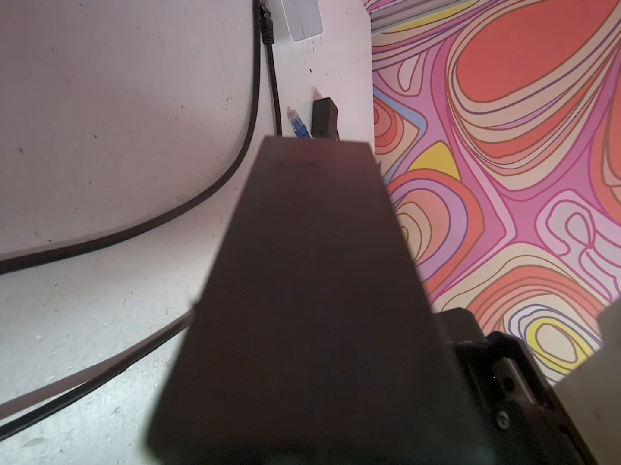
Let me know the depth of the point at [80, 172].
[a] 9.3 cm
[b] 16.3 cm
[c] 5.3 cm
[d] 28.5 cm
b
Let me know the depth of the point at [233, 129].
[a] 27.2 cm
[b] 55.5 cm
a
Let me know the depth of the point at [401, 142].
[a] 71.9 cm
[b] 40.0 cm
a
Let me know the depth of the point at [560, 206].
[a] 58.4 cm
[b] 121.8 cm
a
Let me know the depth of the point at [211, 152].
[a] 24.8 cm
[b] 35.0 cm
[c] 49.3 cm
a
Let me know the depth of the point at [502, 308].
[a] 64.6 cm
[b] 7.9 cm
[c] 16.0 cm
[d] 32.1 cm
a
